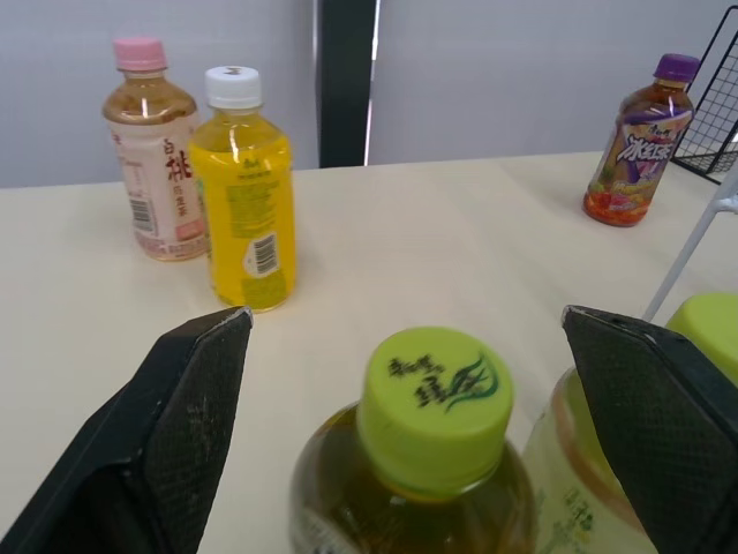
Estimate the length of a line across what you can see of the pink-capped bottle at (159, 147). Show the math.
Real size ≈ 15.2 cm
Edge pixels: (131, 38), (189, 258)
Size in the image = √((189 − 131)² + (258 − 38)²) = 228 px
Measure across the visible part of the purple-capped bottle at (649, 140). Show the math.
Real size ≈ 5.8 cm
Edge pixels: (615, 124), (674, 153)
Size in the image = √((674 − 615)² + (153 − 124)²) = 66 px
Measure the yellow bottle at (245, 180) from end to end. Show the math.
Real size ≈ 15.4 cm
Edge pixels: (225, 67), (268, 309)
Size in the image = √((268 − 225)² + (309 − 67)²) = 246 px
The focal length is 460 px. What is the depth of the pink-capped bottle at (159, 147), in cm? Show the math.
Distance = focal length × real size / size in the image = 460 × 15.2 / 228 = 30.7 cm
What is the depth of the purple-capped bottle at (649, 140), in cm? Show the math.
Distance = focal length × real size / size in the image = 460 × 5.8 / 66 = 40.4 cm
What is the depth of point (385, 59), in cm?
63.9
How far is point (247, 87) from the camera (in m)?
0.241
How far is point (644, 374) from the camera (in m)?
0.075
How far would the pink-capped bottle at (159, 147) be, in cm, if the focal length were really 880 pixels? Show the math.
Distance = focal length × real size / size in the image = 880 × 15.2 / 228 = 58.7 cm
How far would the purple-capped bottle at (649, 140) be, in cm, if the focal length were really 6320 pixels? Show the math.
Distance = focal length × real size / size in the image = 6320 × 5.8 / 66 = 555.4 cm
